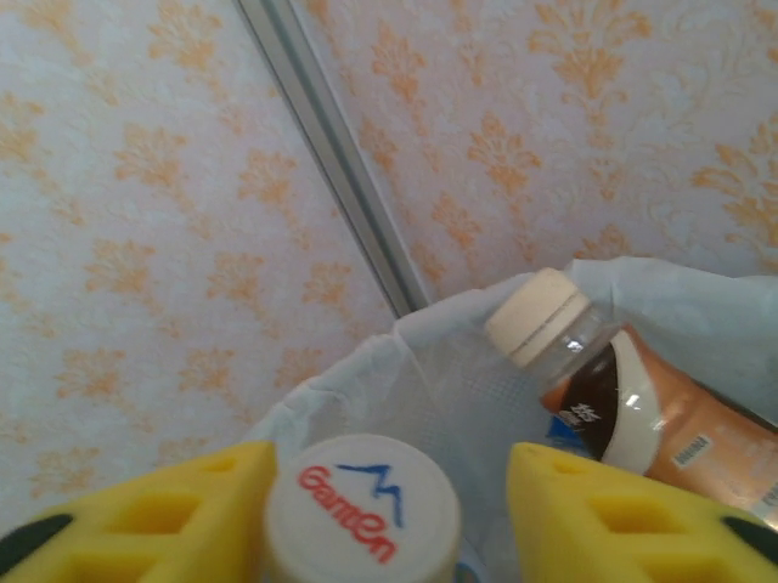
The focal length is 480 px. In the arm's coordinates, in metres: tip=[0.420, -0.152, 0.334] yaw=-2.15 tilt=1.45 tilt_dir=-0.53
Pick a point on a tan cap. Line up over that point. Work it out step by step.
Tan cap: pixel (539, 318)
Going straight down, the gripper lands at: (395, 466)
Error right in the picture ~ 0.038 m
Error up in the picture ~ 0.073 m
Picture right, in the arm's axes = (cos(yaw), sin(yaw)) = (cos(-2.15), sin(-2.15)) = (-0.547, -0.837)
Picture up, in the arm's axes = (-sin(yaw), cos(yaw)) = (0.837, -0.547)
Move = error right * picture right + error up * picture up = 0.038 * (-0.547, -0.837) + 0.073 * (0.837, -0.547) = (0.040, -0.072) m
New position = tip + move = (0.420, -0.152) + (0.040, -0.072) = (0.460, -0.224) m
Length of the move = sqrt(0.040**2 + (-0.072)**2) = 0.082 m
Lined up before the move (within 0.02 m)? 0.082 >= 0.02, so no
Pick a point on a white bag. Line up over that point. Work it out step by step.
White bag: pixel (426, 364)
Going straight down, the gripper lands at: (395, 466)
Error right in the picture ~ -0.006 m, after correcting for the viewing angle (in raw pixels, the point is right of the landing spot)
Error up in the picture ~ 0.075 m
Picture right, in the arm's axes = (cos(yaw), sin(yaw)) = (cos(-2.15), sin(-2.15)) = (-0.547, -0.837)
Picture up, in the arm's axes = (-sin(yaw), cos(yaw)) = (0.837, -0.547)
Move = error right * picture right + error up * picture up = -0.006 * (-0.547, -0.837) + 0.075 * (0.837, -0.547) = (0.066, -0.036) m
New position = tip + move = (0.420, -0.152) + (0.066, -0.036) = (0.486, -0.188) m
Length of the move = sqrt(0.066**2 + (-0.036)**2) = 0.075 m
Lined up before the move (within 0.02 m)? 0.075 >= 0.02, so no
